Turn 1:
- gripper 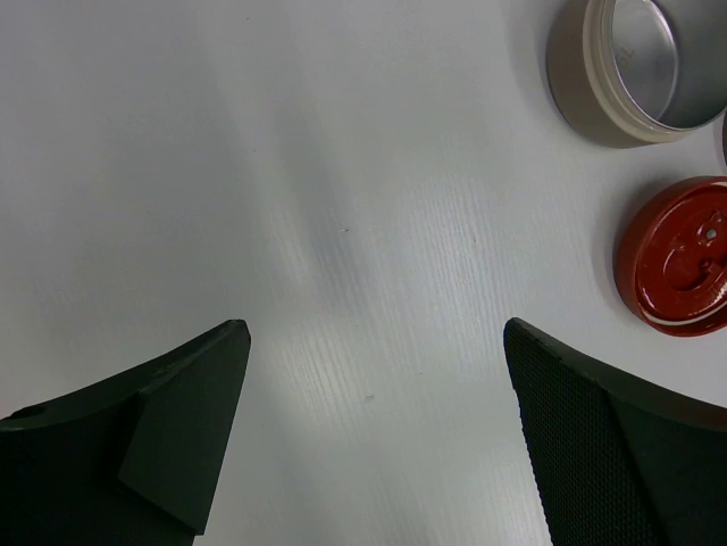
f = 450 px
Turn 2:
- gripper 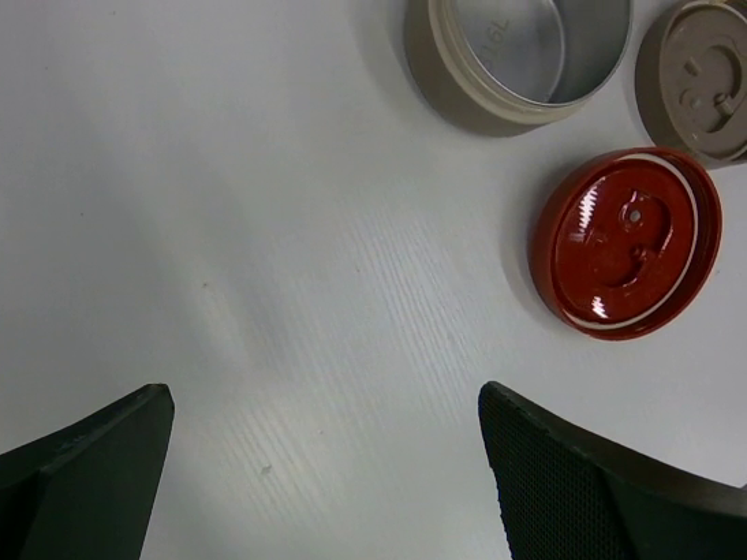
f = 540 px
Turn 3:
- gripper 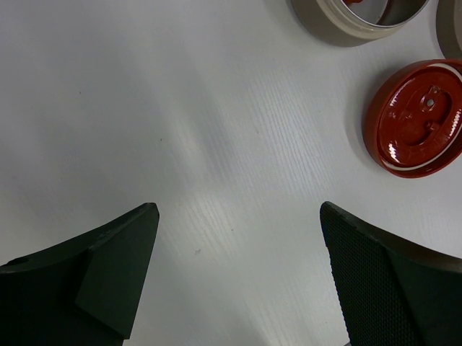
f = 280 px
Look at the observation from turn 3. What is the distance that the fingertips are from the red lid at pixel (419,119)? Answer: around 9.5 inches
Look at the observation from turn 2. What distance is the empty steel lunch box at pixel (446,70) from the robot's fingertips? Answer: around 8.0 inches
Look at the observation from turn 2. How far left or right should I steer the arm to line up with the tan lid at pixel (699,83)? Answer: 10.0 inches right
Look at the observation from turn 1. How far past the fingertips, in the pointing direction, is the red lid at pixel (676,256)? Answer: around 5.3 inches
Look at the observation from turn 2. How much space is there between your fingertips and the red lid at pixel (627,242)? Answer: around 10.9 inches
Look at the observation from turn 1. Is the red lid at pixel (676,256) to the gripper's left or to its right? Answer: right
